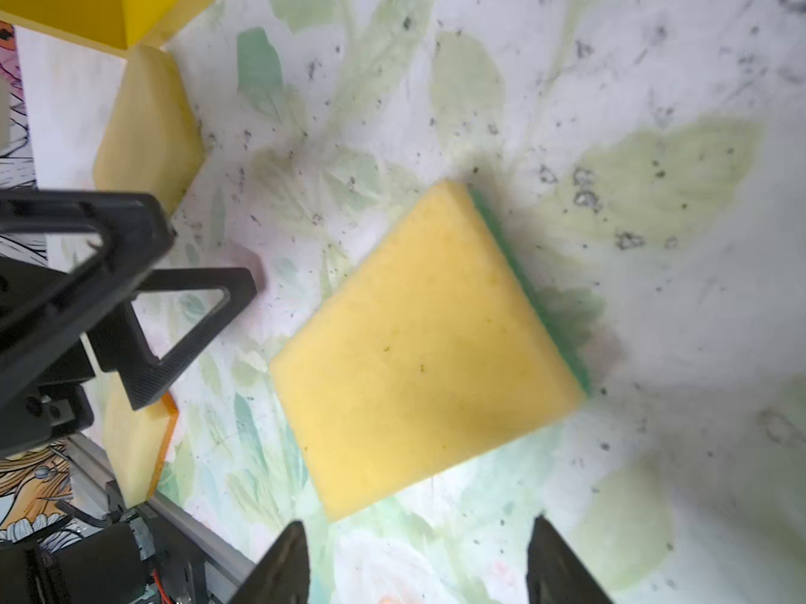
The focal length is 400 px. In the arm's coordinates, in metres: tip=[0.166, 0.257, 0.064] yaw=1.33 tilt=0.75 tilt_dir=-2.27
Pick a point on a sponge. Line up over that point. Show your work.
Sponge: at (426, 354)
Where the gripper would land: (512, 453)
Error right in the picture ≈ -0.019 m
Error up in the picture ≈ 0.034 m
Picture right, in the arm's axes = (cos(yaw), sin(yaw)) = (cos(1.33), sin(1.33)) = (0.238, 0.971)
Picture up, in the arm's axes = (-sin(yaw), cos(yaw)) = (-0.971, 0.238)
Move = error right × picture right + error up × picture up = -0.019 × (0.238, 0.971) + 0.034 × (-0.971, 0.238) = (-0.038, -0.010) m
New position = tip + move = (0.166, 0.257) + (-0.038, -0.010) = (0.128, 0.247) m
Distance to move = √((-0.038)² + (-0.010)²) = 0.039 m
Lined up before moving (within 0.02 m)? 0.039 ≥ 0.02, so no
